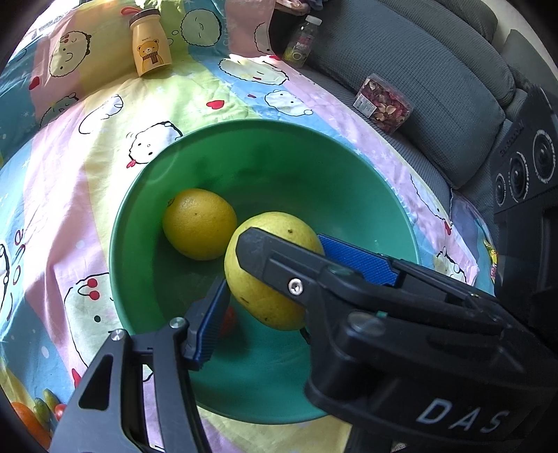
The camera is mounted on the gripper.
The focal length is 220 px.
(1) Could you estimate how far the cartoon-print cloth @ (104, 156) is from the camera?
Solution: 16.7 cm
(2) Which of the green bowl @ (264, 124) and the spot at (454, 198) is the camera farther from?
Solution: the spot at (454, 198)
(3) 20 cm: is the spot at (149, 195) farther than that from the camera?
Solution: no
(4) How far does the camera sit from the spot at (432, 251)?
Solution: 26.6 cm
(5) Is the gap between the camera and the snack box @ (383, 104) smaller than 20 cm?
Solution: no
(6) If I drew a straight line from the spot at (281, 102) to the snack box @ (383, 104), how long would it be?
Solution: 23.4 cm
